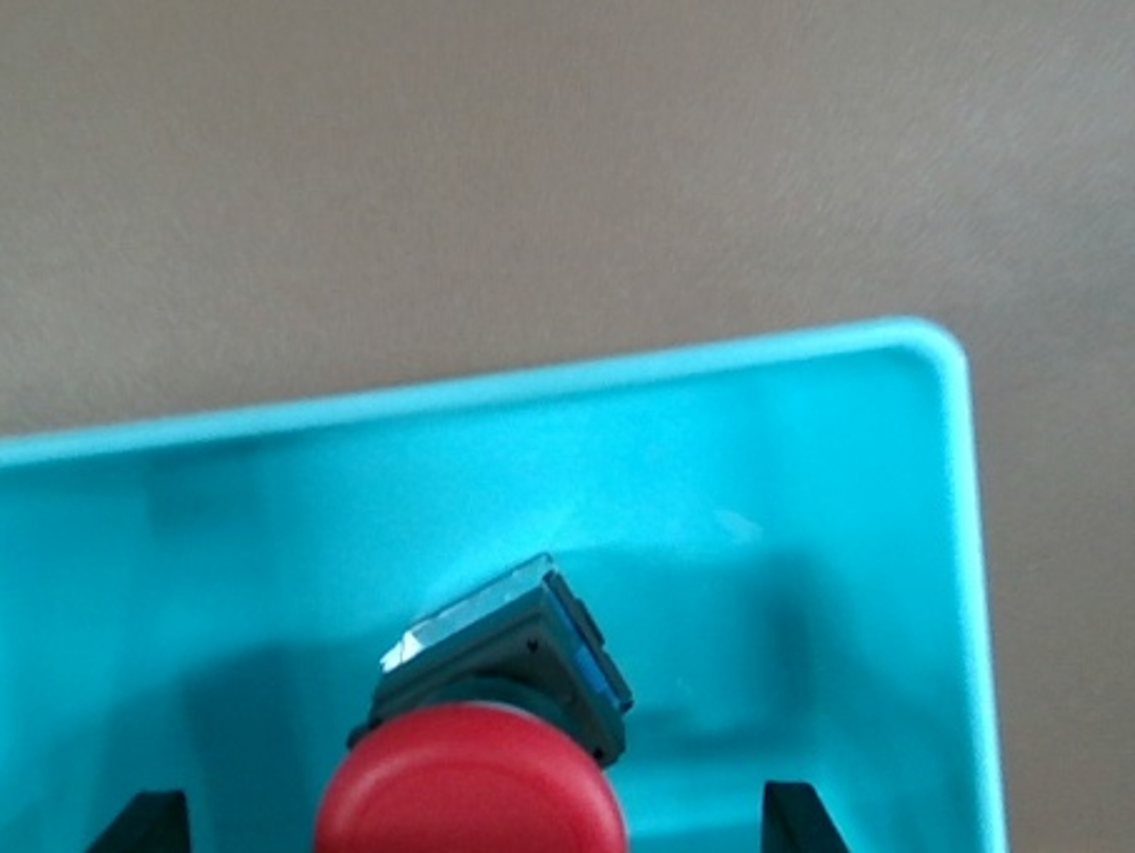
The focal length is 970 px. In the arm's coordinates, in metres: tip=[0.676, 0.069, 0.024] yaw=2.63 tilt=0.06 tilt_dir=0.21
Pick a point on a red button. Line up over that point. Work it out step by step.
Red button: pixel (471, 846)
Where the gripper would land: (482, 810)
Gap right in the image ≈ 0.005 m
Gap up in the image ≈ 0.021 m (measured in the arm's xy plane; from this camera angle, the point appears below the landing spot)
Image right, in the arm's axes = (cos(yaw), sin(yaw)) = (cos(2.63), sin(2.63)) = (-0.872, 0.490)
Image up, in the arm's axes = (-sin(yaw), cos(yaw)) = (-0.490, -0.872)
Move = gap right * image right + gap up * image up = 0.005 * (-0.872, 0.490) + 0.021 * (-0.490, -0.872) = (-0.015, -0.016) m
New position = tip + move = (0.676, 0.069) + (-0.015, -0.016) = (0.661, 0.053) m
Distance to move = sqrt((-0.015)^2 + (-0.016)^2) = 0.022 m
Lined up to begin with (within 0.02 m)? 0.022 >= 0.02, so no
